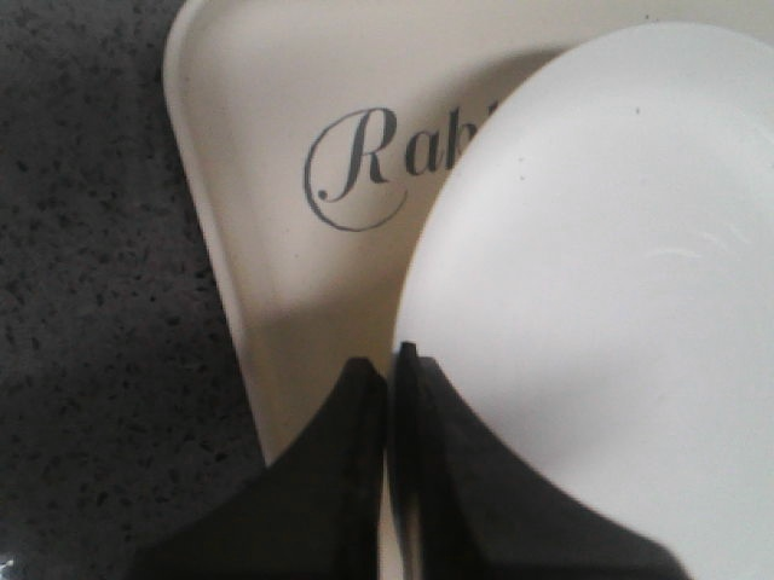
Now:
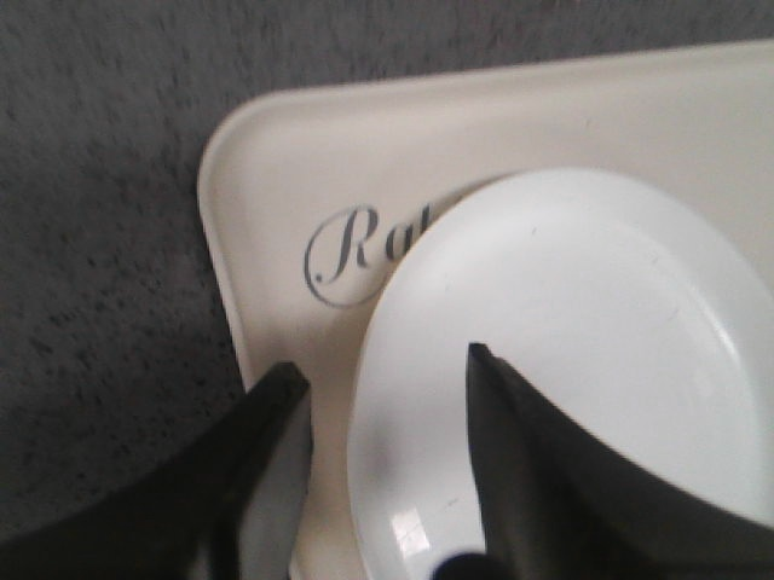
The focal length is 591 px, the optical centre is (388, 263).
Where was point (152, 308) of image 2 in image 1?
[114, 234]
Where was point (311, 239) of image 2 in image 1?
[312, 148]
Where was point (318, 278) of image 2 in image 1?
[322, 195]
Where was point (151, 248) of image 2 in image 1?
[108, 156]
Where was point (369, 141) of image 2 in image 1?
[383, 21]
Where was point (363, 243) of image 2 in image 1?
[378, 152]
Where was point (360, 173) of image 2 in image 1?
[373, 62]
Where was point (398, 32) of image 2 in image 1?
out of view
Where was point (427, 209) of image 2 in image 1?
[457, 109]
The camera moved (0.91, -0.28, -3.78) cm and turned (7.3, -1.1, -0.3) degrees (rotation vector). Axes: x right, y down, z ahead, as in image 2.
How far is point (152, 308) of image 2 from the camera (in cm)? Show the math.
In image 1: (114, 234)
Lens distortion: small
With the camera's turn undone = (114, 234) rotated by (-7.3, 1.1, 0.3) degrees = (127, 308)
Parallax in x = 127 - 152 = -25 px
Pixels from centre = 127 - 388 = -261 px
Depth = (focal length * move right - pixels from centre * move ahead) / parallax = (591 * 0.91 - (-261) * (-3.78)) / (-25) = (537.81 - 986.58) / (-25) = -448.77 / (-25) = 18.0 cm
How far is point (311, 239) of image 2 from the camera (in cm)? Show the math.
In image 1: (312, 148)
Lens distortion: small
With the camera's turn undone = (312, 148) rotated by (-7.3, 1.1, 0.3) degrees = (325, 224)
Parallax in y = 224 - 239 = -15 px
Pixels from centre = 224 - 263 = -39 px
Depth = (focal length * move down - pixels from centre * move ahead) / parallax = (591 * (-0.28) - (-39) * (-3.78)) / (-15) = (-165.48 - 147.42) / (-15) = -312.9 / (-15) = 20.9 cm
